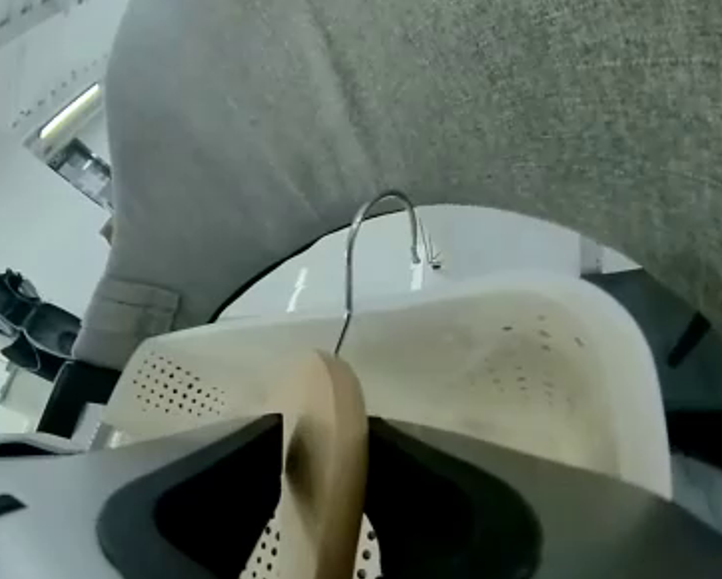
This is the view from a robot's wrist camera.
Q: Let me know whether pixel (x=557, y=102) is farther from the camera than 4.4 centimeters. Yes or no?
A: Yes.
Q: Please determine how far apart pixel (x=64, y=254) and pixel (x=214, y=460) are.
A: 371.2 centimeters.
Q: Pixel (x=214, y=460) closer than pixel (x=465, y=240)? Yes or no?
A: Yes.
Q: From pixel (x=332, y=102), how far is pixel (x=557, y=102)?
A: 12.4 centimeters.
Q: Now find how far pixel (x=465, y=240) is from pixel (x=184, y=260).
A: 97.9 centimeters.
